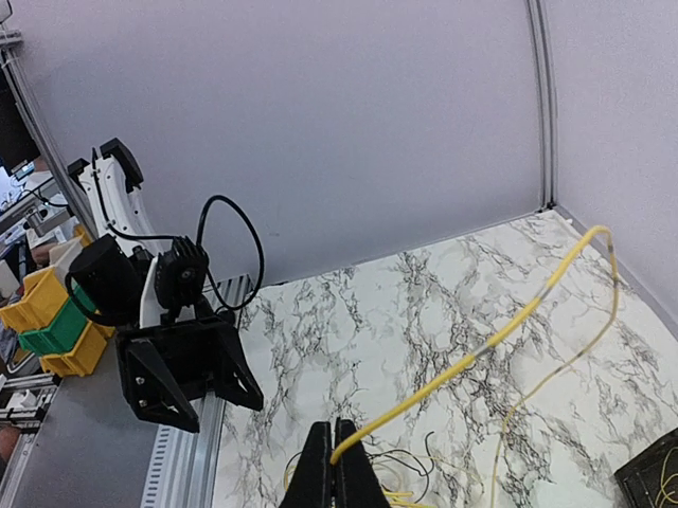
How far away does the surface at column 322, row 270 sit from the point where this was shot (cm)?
84

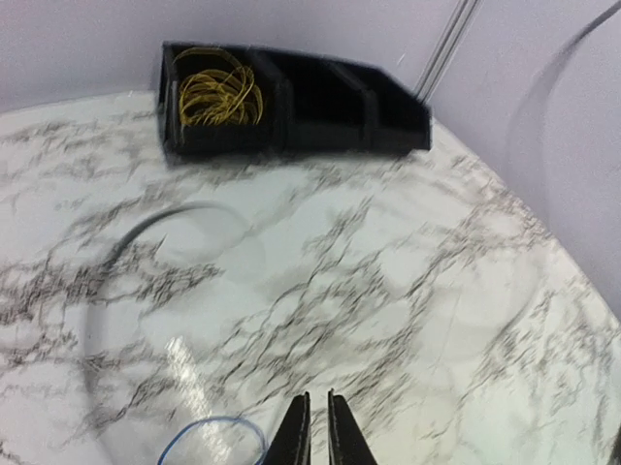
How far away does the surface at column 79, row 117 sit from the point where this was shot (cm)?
31

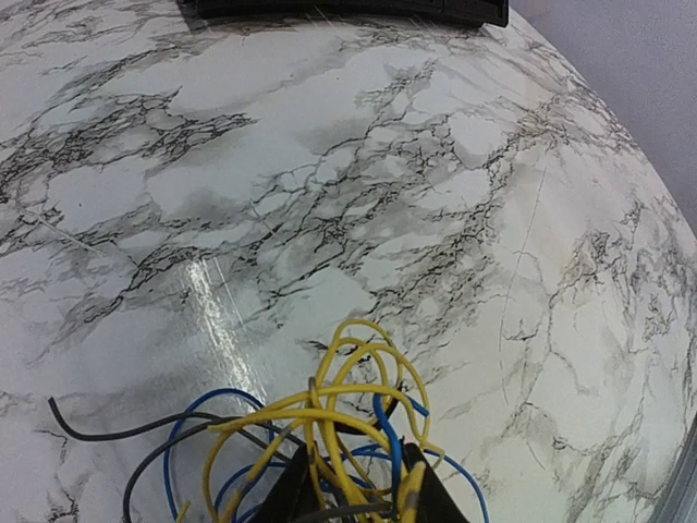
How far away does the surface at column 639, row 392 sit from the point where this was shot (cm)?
22

